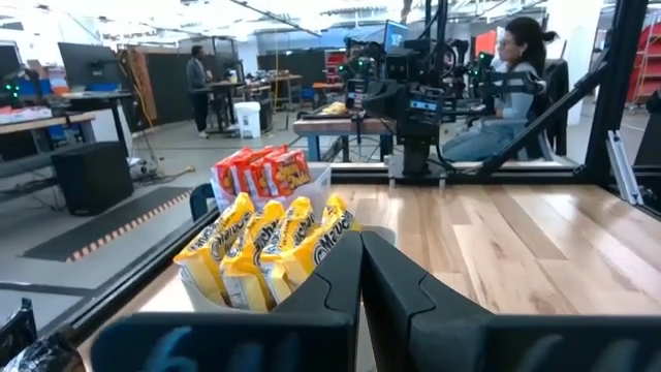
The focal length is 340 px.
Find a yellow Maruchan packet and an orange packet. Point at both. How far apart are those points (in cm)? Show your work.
Yellow Maruchan packet: pixel (249, 292), depth ≈ 28.3 cm
Orange packet: pixel (285, 166), depth ≈ 57.0 cm
Offset across the image ≈ 12.6 cm
Depth offset = 57.0 - 28.3 = 28.7 cm
Total distance = √(offset across the image² + depth offset²) = √(12.6² + 28.7²) = 31.3 cm
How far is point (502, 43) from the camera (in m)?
1.76
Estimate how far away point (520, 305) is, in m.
0.36
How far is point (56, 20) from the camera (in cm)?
422.8
